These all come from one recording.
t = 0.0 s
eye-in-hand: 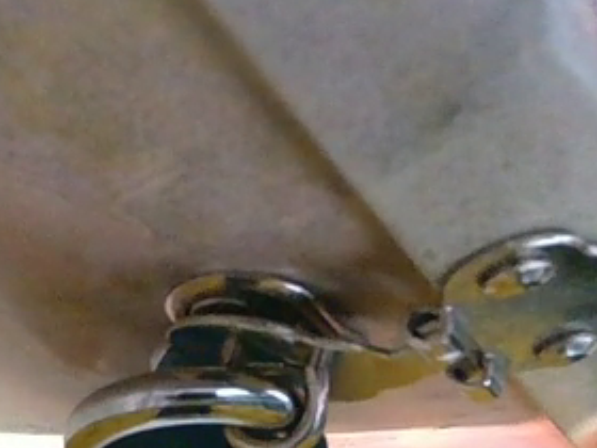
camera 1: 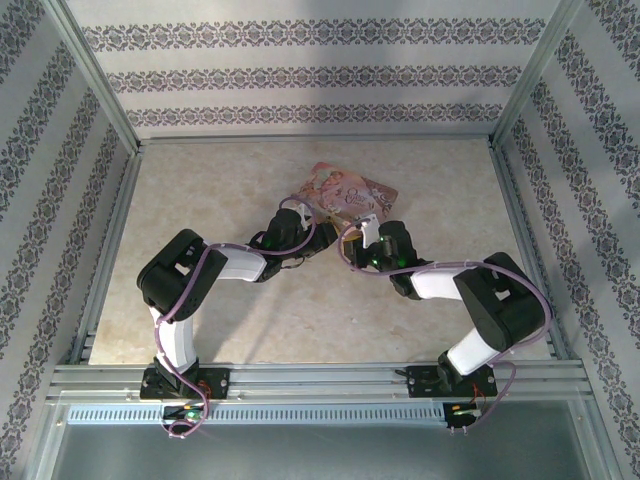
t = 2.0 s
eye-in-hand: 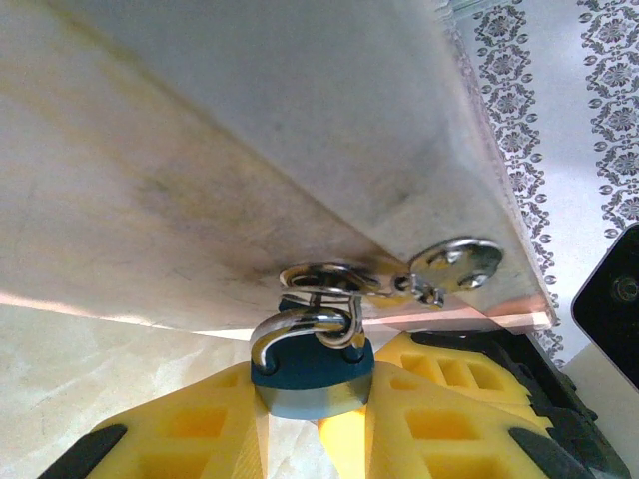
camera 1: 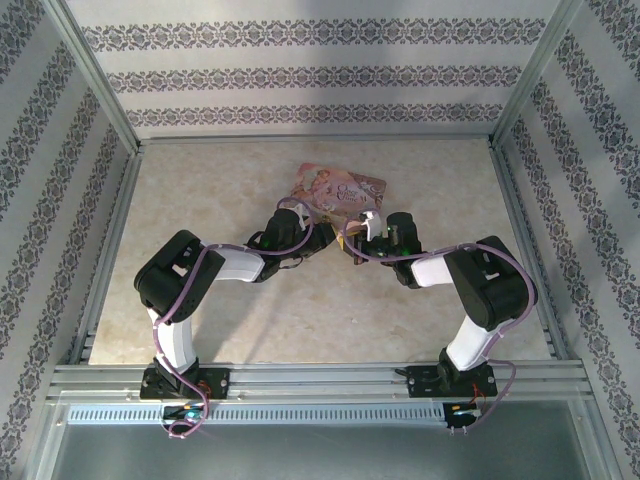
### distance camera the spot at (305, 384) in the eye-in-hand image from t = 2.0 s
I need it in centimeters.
7.6 cm

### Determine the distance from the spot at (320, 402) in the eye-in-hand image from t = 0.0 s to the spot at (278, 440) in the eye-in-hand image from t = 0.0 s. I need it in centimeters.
0.5 cm

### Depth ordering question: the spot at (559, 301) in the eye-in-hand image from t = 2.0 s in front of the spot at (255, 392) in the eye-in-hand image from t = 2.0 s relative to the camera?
no

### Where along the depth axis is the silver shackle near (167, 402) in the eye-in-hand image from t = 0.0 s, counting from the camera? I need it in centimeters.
7.0 cm

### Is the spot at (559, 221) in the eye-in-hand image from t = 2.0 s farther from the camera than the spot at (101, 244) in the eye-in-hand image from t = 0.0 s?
yes

